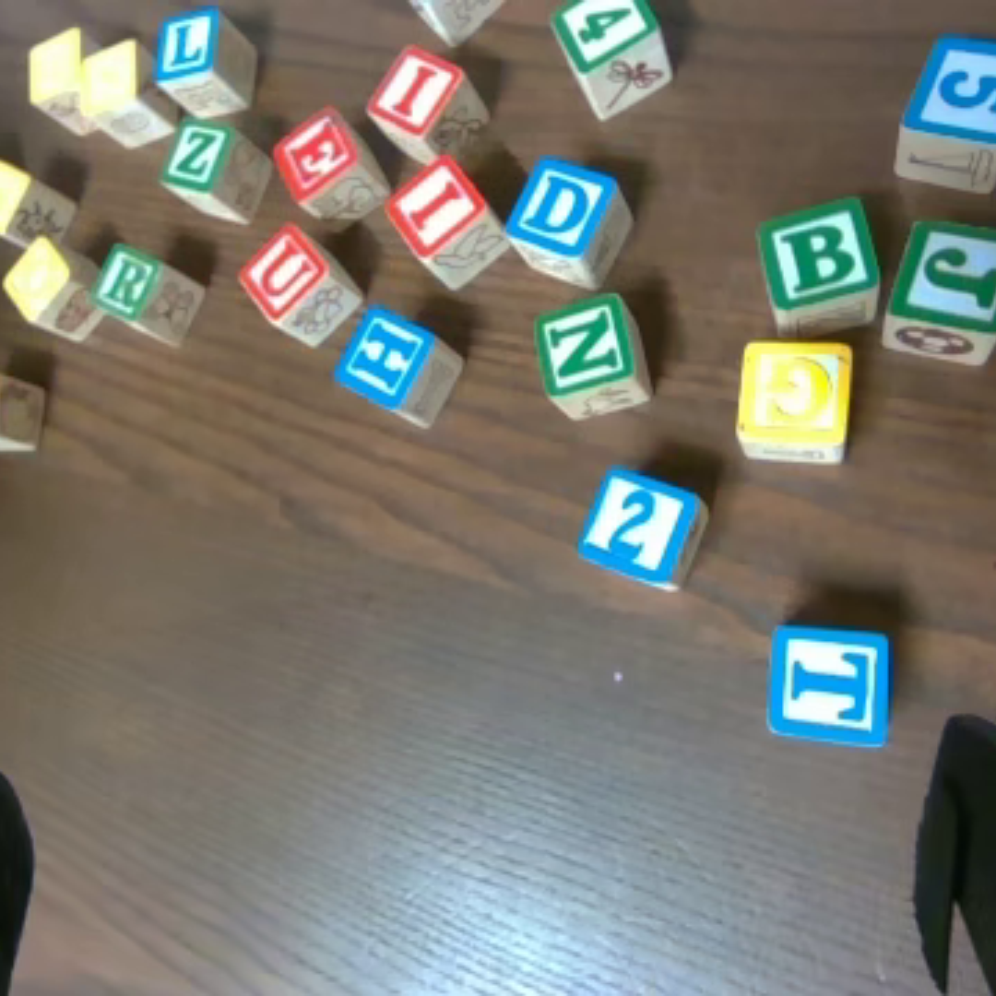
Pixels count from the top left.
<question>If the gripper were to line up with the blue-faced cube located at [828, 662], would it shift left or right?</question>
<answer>Right</answer>
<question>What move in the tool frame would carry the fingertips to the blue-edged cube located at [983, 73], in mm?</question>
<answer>153 mm to the right, 75 mm up, 213 mm forward</answer>
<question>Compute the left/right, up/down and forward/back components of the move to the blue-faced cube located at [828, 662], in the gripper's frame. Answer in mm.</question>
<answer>104 mm to the right, 74 mm down, 134 mm forward</answer>
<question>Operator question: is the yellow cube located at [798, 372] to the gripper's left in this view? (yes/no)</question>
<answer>No</answer>
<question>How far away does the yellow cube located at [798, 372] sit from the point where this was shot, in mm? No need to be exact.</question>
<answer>262 mm</answer>
